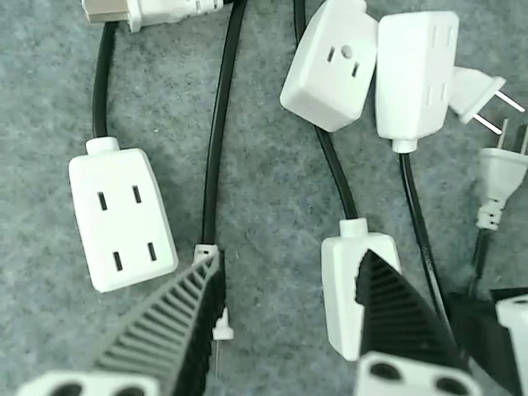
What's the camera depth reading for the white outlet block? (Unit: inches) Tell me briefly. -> Its depth is about 5.3 inches.
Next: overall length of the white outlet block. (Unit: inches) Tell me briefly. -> It comes to about 2.0 inches.
